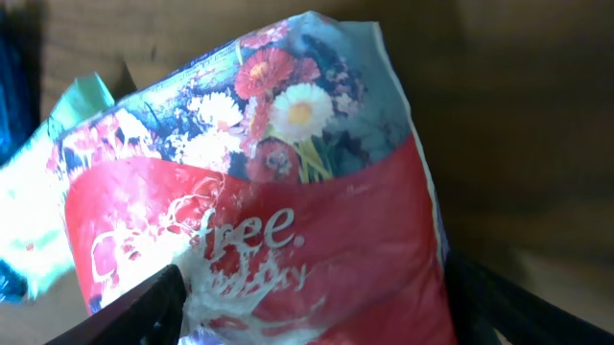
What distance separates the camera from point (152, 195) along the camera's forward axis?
9.5 cm

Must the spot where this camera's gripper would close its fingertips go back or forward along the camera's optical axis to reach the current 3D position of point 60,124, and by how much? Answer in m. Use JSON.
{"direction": "forward", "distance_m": 0.049}

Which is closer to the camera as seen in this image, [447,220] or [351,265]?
[351,265]

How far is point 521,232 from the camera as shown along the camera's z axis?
103 mm

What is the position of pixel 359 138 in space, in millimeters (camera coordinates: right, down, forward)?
(14, -8, 81)

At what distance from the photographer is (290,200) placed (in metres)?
0.081

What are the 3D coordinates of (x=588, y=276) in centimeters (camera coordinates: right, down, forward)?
(9.0, 3.4, 9.8)

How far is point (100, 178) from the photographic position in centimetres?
10.6

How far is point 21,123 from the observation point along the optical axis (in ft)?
0.628

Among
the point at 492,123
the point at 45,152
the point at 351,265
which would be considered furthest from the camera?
the point at 45,152

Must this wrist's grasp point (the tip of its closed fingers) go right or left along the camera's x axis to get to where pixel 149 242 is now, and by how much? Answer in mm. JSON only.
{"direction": "left", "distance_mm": 47}

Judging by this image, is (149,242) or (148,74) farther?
(148,74)

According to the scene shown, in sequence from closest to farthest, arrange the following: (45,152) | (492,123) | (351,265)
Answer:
(351,265)
(492,123)
(45,152)

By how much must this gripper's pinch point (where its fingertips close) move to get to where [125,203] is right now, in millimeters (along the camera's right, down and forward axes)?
(-58, -24, 5)

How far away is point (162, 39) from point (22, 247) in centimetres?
12.9

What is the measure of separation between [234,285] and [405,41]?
97mm

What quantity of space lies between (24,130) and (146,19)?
11.8 cm

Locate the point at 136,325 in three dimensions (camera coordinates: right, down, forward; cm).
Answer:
(-4.0, 3.7, 7.4)

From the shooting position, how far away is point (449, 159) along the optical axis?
10.9 cm

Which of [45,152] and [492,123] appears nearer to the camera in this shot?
[492,123]

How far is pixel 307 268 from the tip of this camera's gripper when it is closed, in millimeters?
18

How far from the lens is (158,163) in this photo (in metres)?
0.095

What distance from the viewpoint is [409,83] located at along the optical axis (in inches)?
4.34

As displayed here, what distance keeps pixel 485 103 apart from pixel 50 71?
231 millimetres

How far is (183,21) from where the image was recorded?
0.468 ft

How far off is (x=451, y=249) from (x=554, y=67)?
0.213 feet
